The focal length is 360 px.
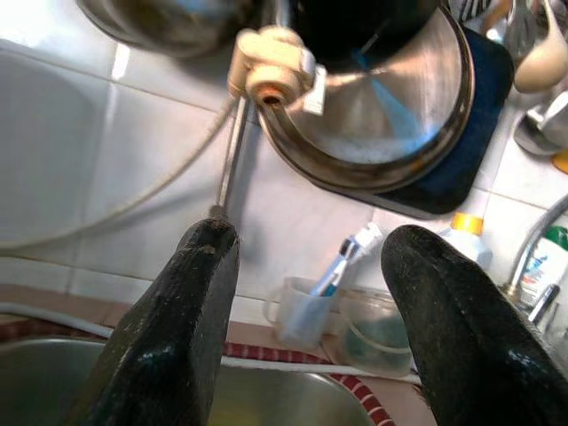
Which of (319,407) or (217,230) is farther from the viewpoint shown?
(319,407)

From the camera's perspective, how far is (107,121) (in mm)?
434

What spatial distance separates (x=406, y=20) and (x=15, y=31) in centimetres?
43.9

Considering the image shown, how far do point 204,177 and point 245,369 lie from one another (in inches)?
9.61

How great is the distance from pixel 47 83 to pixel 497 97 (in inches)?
22.64

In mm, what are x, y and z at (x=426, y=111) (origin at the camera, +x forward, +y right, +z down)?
(422, 166, -120)

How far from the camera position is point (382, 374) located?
436mm

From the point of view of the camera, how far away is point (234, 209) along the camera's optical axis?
0.483m

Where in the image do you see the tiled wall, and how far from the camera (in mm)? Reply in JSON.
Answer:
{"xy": [80, 133], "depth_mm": 429}

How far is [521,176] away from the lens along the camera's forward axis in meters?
0.589

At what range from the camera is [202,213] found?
472 millimetres

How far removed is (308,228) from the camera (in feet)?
1.677

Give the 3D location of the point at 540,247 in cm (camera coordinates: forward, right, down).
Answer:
(56.3, 40.4, 5.6)

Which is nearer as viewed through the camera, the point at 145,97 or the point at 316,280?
the point at 145,97

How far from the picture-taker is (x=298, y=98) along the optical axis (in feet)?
0.933

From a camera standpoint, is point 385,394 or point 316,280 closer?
point 385,394

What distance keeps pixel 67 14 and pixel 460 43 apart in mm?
460

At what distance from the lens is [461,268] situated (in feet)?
0.248
